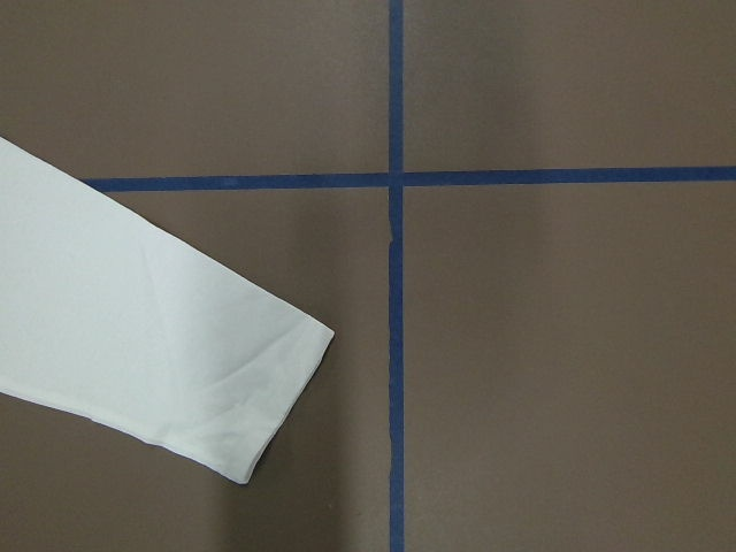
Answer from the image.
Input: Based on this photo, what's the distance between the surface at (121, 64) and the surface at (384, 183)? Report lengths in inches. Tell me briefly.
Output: They're about 8.6in apart.
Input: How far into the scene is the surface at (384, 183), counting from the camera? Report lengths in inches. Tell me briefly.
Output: About 15.0in from the camera.
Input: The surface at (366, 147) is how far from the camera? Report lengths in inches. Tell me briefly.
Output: The camera is 15.1in from the surface at (366, 147).
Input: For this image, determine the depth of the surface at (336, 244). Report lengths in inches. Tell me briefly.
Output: Depth: 15.0in.
